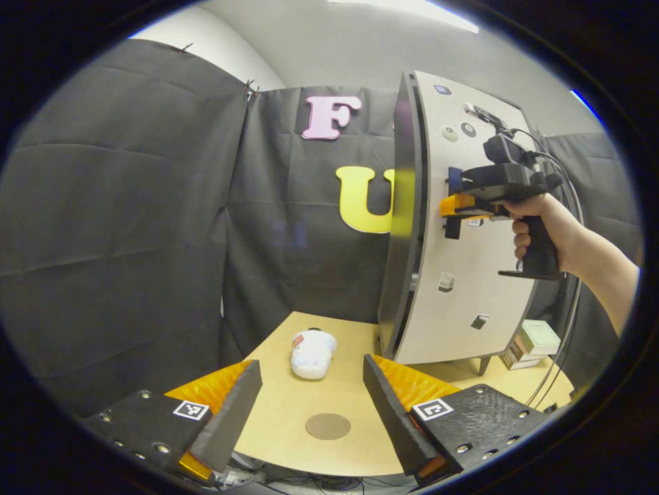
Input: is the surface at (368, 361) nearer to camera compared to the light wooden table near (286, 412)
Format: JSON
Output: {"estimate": true}
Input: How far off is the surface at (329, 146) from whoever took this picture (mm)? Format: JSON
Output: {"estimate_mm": 910}
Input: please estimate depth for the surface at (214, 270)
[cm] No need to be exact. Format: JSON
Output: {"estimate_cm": 86}
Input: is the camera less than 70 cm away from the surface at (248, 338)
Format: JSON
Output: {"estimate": false}
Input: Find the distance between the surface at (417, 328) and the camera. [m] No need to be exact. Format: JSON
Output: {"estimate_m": 0.43}
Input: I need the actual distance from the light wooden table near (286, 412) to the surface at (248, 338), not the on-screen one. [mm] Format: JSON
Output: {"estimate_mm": 729}
